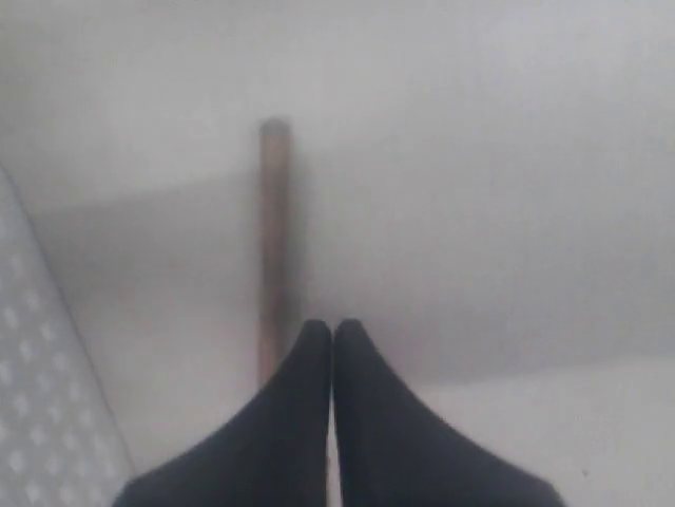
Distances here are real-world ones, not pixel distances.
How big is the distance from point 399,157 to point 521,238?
0.033m

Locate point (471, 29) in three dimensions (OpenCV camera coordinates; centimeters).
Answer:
(2.6, -3.8, 9.8)

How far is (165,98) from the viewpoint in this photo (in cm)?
11.1

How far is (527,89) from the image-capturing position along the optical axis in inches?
4.01

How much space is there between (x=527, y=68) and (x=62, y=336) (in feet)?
0.413

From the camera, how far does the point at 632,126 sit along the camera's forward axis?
0.102 meters

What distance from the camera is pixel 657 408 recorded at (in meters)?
0.130

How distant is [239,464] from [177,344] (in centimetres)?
8.5

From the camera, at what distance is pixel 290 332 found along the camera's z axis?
133 mm

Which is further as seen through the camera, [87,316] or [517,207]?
[87,316]

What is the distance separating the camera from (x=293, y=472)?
58mm

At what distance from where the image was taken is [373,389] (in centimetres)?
8.4

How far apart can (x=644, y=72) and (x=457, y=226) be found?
46 millimetres

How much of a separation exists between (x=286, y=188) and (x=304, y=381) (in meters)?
0.046

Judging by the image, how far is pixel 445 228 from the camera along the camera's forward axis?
11.6cm

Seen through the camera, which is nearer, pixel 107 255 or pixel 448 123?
pixel 448 123

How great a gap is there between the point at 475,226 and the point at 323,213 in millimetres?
34

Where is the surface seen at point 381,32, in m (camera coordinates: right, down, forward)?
(0.009, -0.038, 0.100)

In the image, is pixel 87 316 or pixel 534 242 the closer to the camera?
pixel 534 242

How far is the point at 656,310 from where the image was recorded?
4.68 inches

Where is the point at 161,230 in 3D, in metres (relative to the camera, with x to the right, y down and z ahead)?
(-0.042, 0.000, 0.125)
